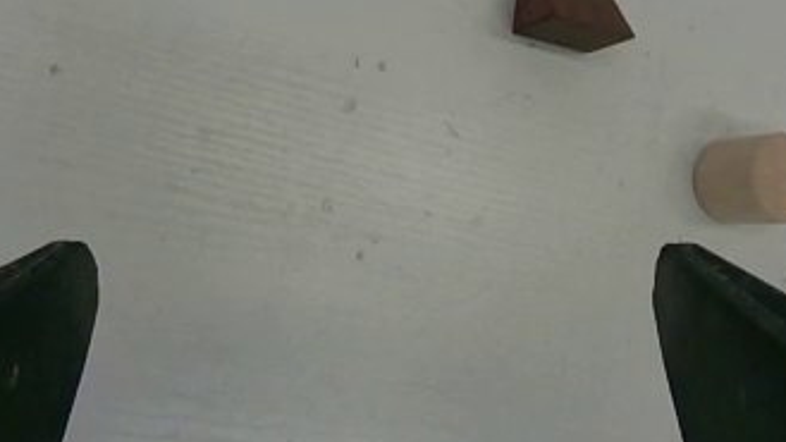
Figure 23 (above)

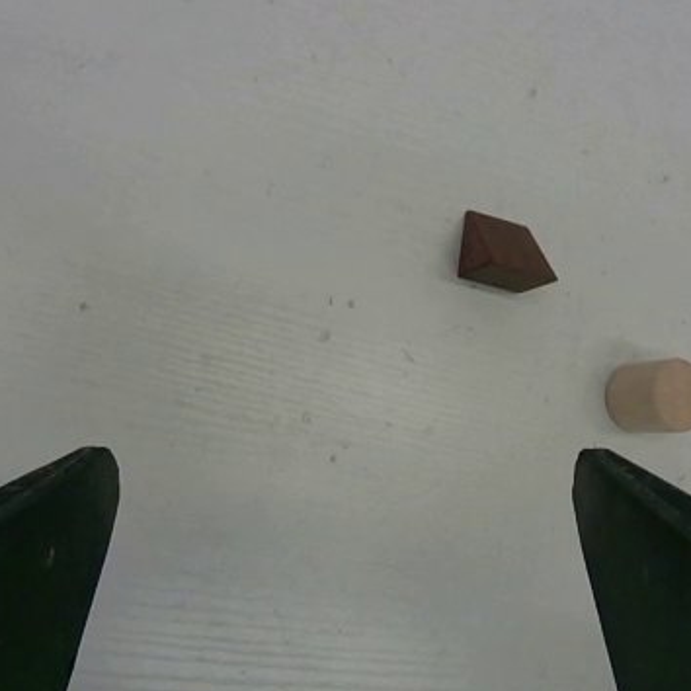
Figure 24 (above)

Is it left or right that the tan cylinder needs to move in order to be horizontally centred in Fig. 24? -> left
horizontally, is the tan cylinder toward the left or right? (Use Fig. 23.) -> right
